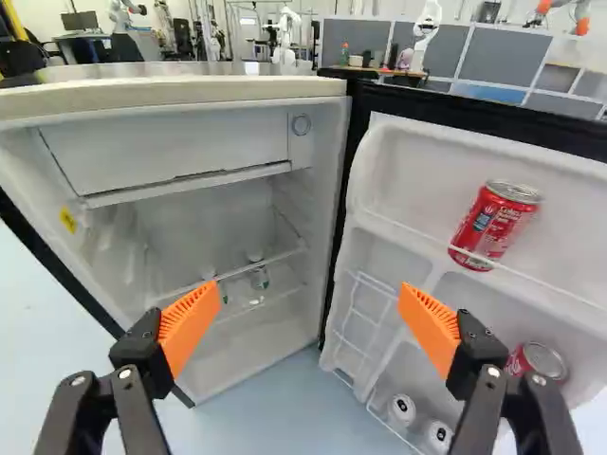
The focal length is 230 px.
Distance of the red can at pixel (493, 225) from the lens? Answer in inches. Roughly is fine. 9 inches
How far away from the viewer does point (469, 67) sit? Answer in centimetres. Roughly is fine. 257 centimetres
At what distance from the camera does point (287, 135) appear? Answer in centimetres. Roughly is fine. 41 centimetres
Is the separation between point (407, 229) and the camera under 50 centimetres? yes
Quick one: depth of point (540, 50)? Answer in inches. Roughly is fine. 91 inches
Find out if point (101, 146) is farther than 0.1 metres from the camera yes
